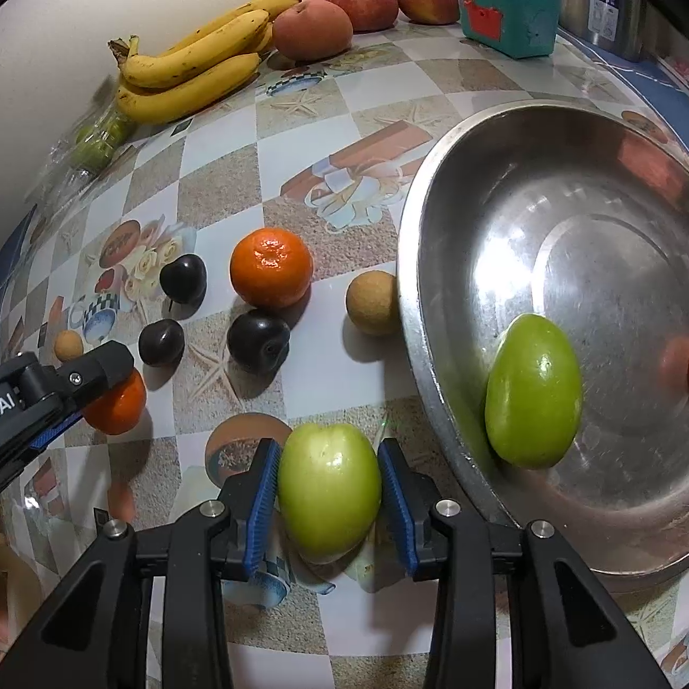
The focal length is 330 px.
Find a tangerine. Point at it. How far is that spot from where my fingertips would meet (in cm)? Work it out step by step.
Where the fingertips would meet: pixel (327, 454), depth ≈ 12.9 cm
Tangerine: pixel (272, 266), depth ≈ 12.7 cm
Ahead = object depth − fingertip depth = 12.7 − 12.9 = -0.2 cm
Right of the fingertips ≈ -2.3 cm
Down from the fingertips ≈ -7.6 cm
Straight-line distance = √(ahead² + right² + down²) = √((-0.2)² + (-2.3)² + (-7.6)²) = 7.9 cm
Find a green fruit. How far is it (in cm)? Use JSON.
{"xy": [533, 396], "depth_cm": 8.6}
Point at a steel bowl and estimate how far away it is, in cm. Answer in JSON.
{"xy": [551, 209], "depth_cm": 12.3}
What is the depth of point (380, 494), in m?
0.107
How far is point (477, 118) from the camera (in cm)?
10.9
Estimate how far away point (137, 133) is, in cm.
26.7
